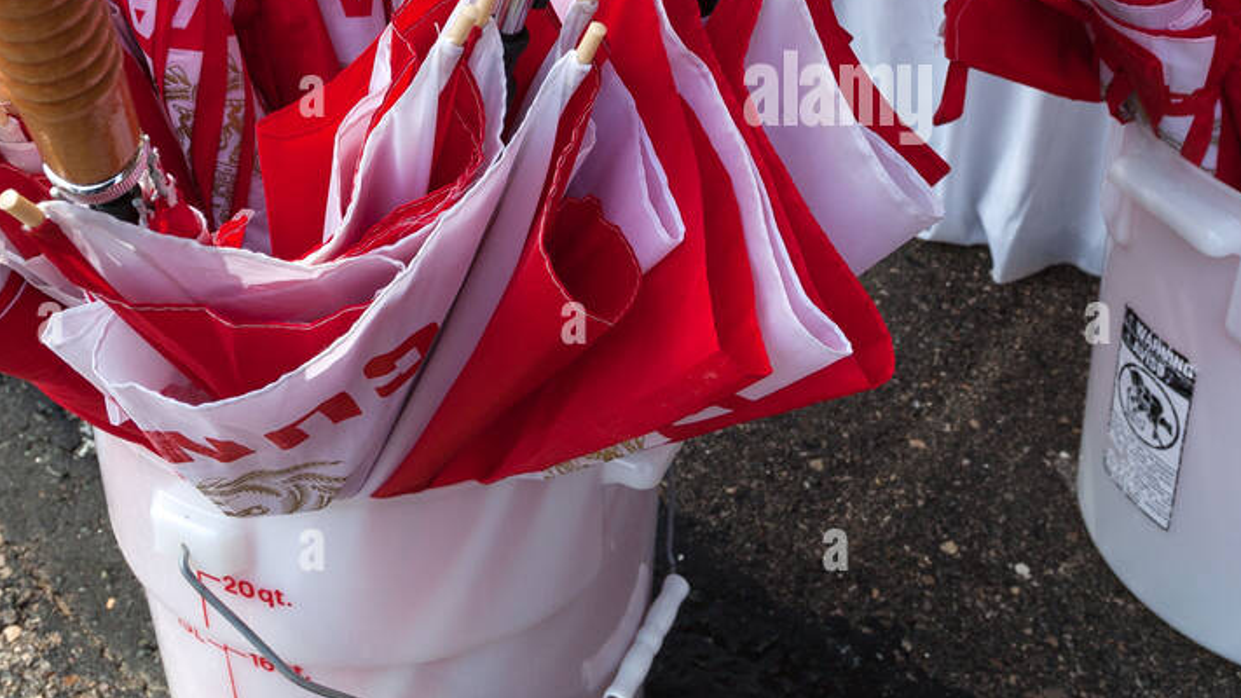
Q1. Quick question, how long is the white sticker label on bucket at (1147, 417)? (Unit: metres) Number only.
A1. 0.15

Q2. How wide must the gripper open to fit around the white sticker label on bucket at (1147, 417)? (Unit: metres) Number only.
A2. 0.06

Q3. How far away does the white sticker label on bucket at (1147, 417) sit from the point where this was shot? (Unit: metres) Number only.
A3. 1.20

